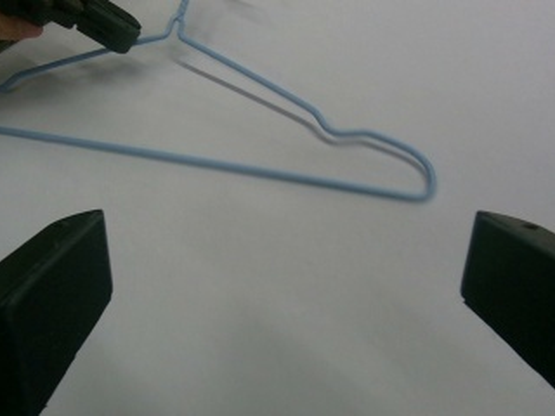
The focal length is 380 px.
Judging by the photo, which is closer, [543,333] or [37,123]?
[543,333]

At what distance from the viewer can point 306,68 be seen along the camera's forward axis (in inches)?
11.48

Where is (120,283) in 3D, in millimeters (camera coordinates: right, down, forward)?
(-91, 44, 212)

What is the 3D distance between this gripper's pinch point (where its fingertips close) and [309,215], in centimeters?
11.7

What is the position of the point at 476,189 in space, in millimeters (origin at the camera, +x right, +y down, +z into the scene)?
(117, -11, 232)

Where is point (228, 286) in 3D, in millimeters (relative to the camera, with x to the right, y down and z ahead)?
(-28, 44, 208)

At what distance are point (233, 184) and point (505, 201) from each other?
0.161 metres

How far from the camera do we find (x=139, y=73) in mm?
301

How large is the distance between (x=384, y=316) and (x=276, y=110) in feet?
0.514

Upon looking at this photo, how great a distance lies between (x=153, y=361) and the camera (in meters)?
0.190

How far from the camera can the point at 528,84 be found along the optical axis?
27.1 cm

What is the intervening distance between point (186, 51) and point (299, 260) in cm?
20.8

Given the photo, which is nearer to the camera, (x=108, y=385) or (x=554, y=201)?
(x=108, y=385)

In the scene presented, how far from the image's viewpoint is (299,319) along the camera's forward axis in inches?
7.79

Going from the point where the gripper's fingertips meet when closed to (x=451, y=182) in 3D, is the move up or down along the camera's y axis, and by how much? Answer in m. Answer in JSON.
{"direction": "up", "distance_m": 0.022}

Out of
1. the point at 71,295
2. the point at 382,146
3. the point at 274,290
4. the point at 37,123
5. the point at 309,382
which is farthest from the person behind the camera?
the point at 37,123

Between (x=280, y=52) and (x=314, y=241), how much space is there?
0.548 ft

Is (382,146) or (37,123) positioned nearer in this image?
(382,146)

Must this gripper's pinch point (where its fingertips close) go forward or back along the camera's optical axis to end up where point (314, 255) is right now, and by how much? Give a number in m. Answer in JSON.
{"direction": "forward", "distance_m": 0.103}

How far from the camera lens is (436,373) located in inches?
7.21

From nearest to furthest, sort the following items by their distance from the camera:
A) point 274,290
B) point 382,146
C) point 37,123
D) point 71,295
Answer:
point 71,295, point 274,290, point 382,146, point 37,123

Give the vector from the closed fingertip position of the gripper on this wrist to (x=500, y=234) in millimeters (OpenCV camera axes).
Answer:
(49, 0, -26)

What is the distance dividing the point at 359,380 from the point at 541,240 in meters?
0.128

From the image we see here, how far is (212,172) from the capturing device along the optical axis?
0.813ft

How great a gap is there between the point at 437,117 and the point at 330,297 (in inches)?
5.77

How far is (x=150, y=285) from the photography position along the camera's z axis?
211 millimetres

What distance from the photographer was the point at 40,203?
24.2 centimetres
